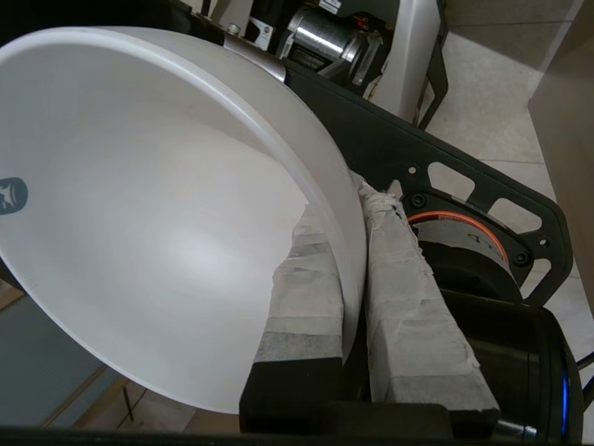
> depth check: the point at <589, 44> beyond the point at <333, 67>? Reply YES or NO.
NO.
> Depth reading at the point at <151, 419>, in millimeters? No need to be exact.
2216
> Say the depth of the point at <455, 73>. Give it in millimeters. No need to be exact.
972
> How far into the scene is the point at <374, 44>, counting from the camera, in millimeters? No need to be exact.
853
> Need depth of the point at <151, 405> from the camera. Give it in millimeters. No need to be exact.
2201
> The point at <591, 209> is how far from the camera, in millimeters? No need to be exact.
444
